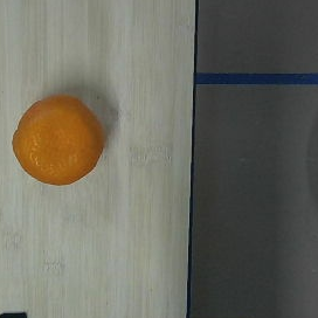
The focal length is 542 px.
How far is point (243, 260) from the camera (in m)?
0.52
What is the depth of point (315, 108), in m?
0.49
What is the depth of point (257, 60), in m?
0.48
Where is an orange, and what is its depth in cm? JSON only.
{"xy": [58, 139], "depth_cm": 42.0}
